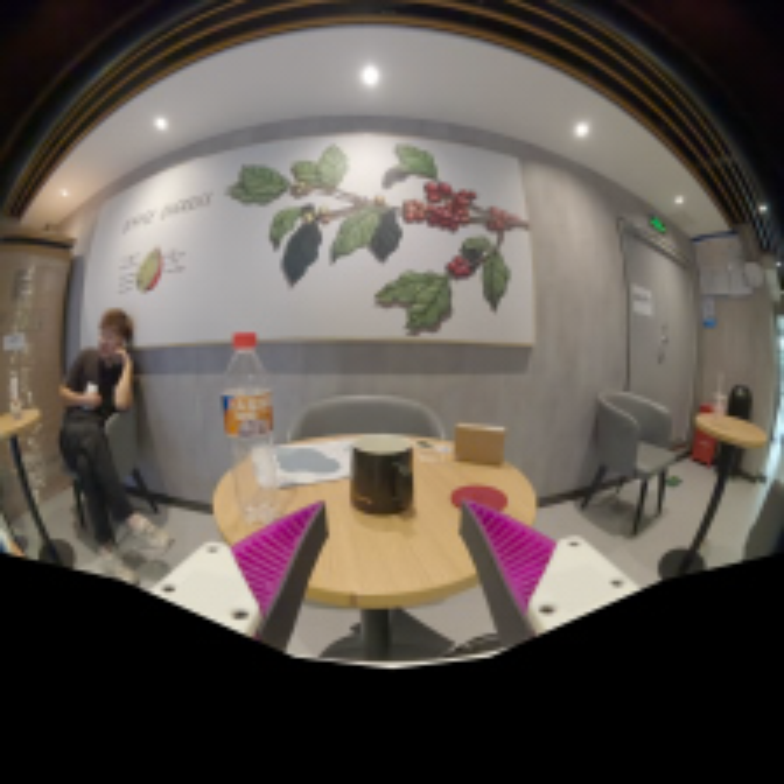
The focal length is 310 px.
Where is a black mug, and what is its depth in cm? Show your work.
Location: (383, 474)
Edge pixels: (351, 474), (411, 474)
Apparent size = 411 − 351 = 60 px
Physical size ≈ 8.2 cm
Distance = focal length × physical size / apparent size = 310 × 8.2 / 60 = 42.4 cm
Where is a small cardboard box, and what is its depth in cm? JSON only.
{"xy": [470, 442], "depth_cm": 60.5}
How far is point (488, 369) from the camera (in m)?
1.589
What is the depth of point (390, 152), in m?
1.303
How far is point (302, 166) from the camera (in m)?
1.268
